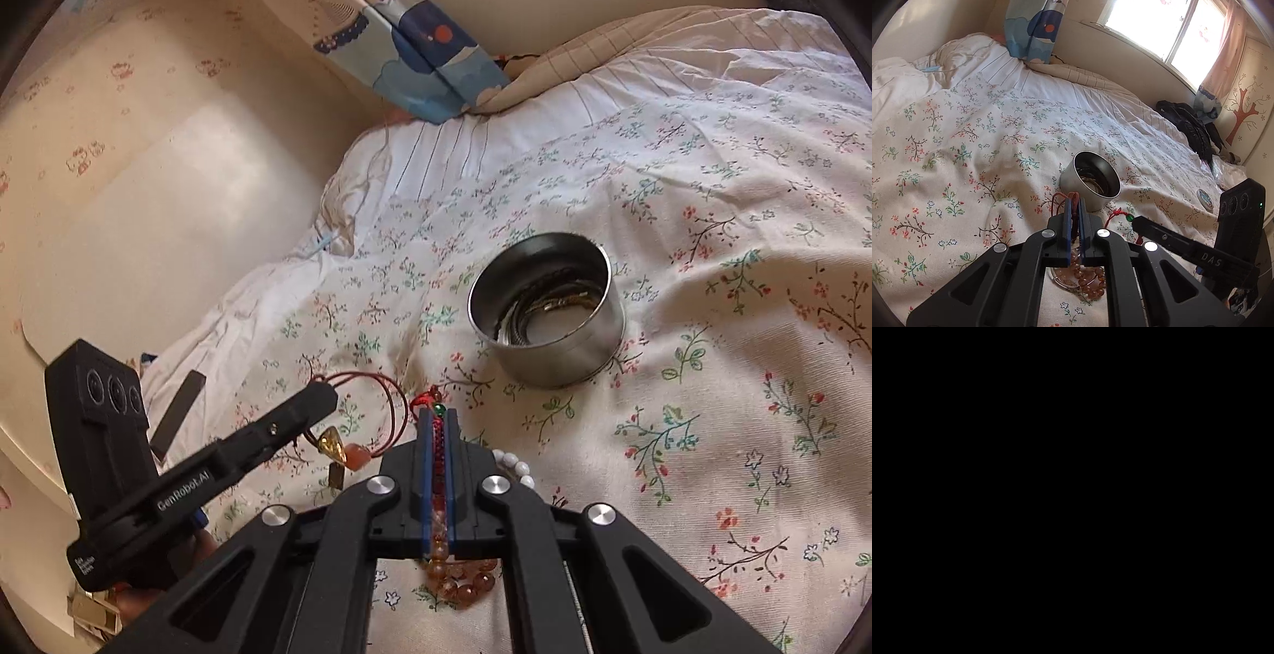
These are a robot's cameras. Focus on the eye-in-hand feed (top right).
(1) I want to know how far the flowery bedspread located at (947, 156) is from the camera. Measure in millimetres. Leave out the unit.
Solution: 188
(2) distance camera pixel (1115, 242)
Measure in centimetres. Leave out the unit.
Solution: 7.2
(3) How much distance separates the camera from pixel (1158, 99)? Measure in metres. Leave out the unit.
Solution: 1.076
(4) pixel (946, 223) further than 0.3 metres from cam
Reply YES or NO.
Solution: NO
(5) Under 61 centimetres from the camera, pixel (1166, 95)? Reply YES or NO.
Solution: NO
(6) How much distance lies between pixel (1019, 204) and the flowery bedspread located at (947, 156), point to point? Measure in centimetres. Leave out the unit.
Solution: 14.3
